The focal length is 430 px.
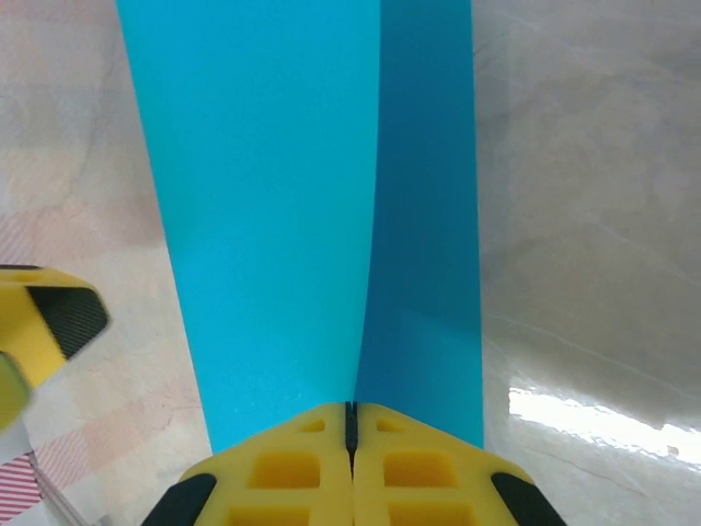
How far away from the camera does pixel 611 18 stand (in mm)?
74

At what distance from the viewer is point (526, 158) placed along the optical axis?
3.48 inches

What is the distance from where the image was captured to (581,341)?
0.298 feet

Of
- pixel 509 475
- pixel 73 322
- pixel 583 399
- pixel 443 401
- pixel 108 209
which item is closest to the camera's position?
pixel 509 475

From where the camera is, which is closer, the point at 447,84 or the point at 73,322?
the point at 447,84

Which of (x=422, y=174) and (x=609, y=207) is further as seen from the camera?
(x=422, y=174)

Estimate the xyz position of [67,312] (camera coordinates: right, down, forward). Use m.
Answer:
(-0.093, 0.016, 0.143)

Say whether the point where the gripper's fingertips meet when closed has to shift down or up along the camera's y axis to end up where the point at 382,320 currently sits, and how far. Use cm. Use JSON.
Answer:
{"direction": "up", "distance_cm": 1.9}

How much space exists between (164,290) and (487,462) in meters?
0.181

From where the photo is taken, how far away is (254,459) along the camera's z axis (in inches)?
2.68

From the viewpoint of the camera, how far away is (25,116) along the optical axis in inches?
10.67

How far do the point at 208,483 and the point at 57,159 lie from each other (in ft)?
0.863

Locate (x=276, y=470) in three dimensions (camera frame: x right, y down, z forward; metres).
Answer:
(-0.012, 0.034, 0.072)

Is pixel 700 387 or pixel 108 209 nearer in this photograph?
pixel 700 387

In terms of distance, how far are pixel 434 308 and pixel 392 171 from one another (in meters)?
0.036

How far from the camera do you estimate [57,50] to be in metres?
0.216

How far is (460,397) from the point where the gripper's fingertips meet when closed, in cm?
3.5

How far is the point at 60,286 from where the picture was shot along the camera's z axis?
0.464 feet

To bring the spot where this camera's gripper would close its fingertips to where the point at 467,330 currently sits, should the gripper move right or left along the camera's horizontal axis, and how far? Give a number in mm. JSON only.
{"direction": "right", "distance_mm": 29}

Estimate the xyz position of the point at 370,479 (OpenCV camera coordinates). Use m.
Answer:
(0.004, 0.031, 0.062)

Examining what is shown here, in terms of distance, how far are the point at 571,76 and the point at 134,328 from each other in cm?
24.3

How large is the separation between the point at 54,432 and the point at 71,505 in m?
0.116

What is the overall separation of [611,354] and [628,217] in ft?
0.093

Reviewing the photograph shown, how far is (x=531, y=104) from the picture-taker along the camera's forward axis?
0.085m

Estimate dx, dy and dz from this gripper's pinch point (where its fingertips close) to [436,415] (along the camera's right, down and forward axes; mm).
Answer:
(24, 7, 25)

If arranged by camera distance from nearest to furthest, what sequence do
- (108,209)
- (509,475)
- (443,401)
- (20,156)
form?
(509,475)
(443,401)
(108,209)
(20,156)

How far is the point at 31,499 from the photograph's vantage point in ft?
2.128
